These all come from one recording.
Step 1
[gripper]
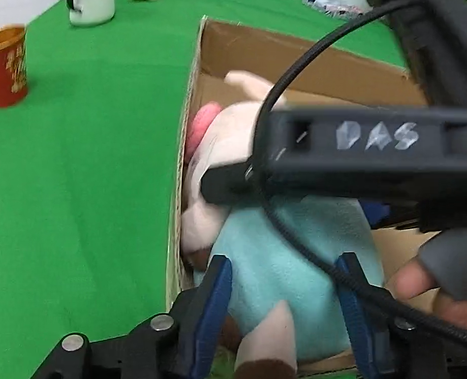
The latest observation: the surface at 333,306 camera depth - 10.5 centimetres.
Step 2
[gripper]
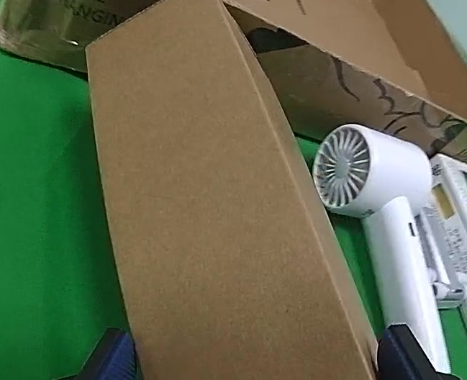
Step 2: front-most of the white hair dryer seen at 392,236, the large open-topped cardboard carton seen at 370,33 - The white hair dryer.
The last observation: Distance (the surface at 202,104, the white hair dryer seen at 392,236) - 16.8 centimetres.
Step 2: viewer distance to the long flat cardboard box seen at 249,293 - 11.3 centimetres.
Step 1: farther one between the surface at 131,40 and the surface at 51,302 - The surface at 131,40.
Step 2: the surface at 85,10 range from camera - 21.0 centimetres.
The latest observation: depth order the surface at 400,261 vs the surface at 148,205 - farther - The surface at 400,261.
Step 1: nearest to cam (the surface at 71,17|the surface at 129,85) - The surface at 129,85.
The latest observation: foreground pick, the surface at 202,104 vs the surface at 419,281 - The surface at 202,104.
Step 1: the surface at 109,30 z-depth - 44.1 centimetres.
